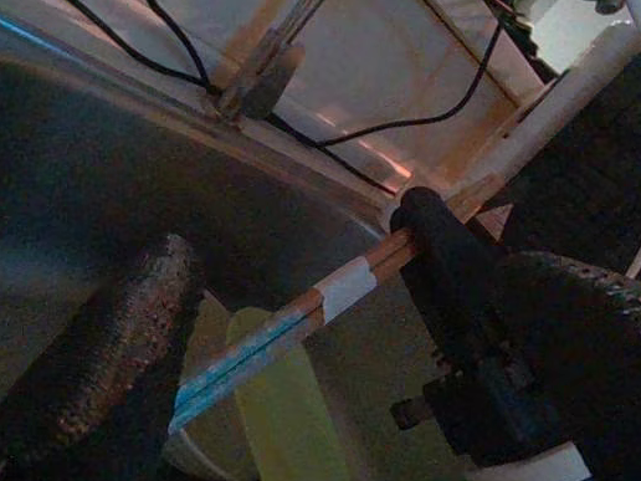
Tell me the distance between the camera and the surface at column 297, row 178. -> about 467 millimeters
Of the surface at column 201, row 279 and the surface at column 369, row 116, which has the smaller depth? -> the surface at column 201, row 279
Tell me the depth offset from the surface at column 1, row 205 to the surface at column 345, row 40. -> about 154 millimeters
